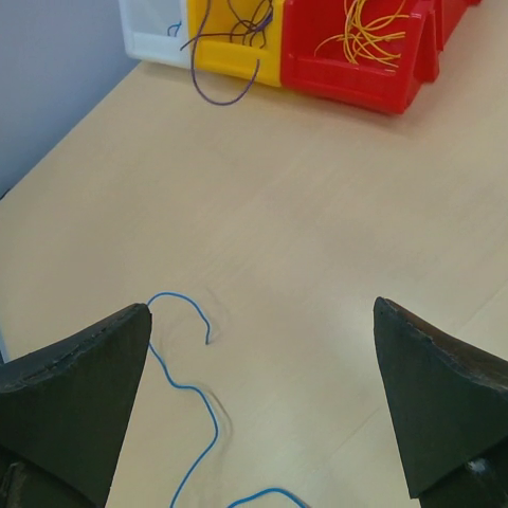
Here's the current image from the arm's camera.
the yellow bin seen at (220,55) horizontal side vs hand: left
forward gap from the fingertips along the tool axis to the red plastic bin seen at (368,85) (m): 0.237
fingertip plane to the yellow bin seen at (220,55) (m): 0.341
